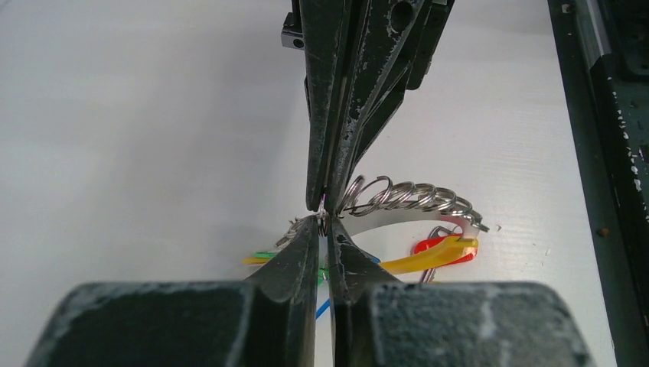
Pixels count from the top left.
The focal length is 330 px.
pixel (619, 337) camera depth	23.4 cm
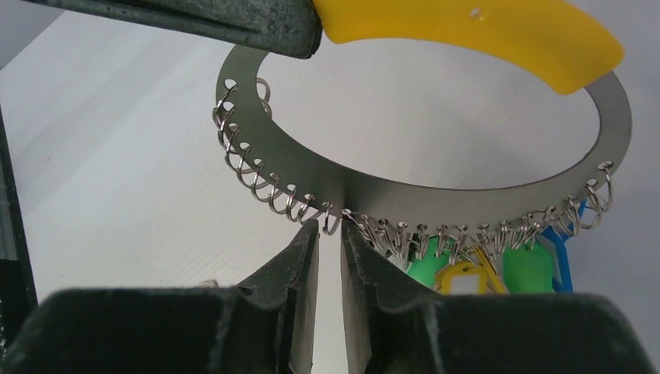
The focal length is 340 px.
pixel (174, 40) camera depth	35.5 cm
